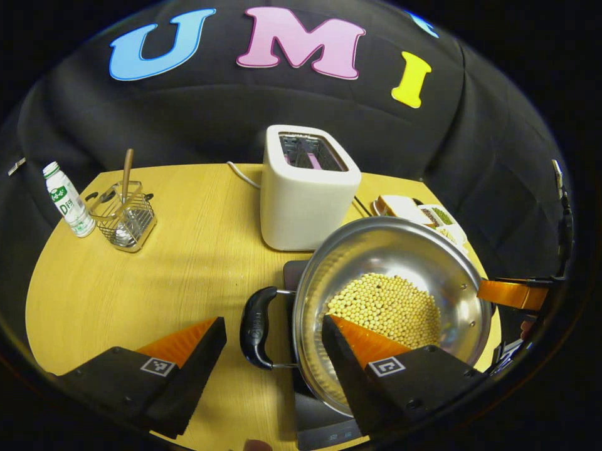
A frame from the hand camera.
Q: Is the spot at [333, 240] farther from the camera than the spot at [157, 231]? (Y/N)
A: N
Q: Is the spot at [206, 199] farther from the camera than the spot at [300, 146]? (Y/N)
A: Y
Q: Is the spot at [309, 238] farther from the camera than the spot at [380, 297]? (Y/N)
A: Y
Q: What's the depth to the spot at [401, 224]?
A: roughly 24.9 cm
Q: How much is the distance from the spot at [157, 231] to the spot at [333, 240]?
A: roughly 32.8 cm
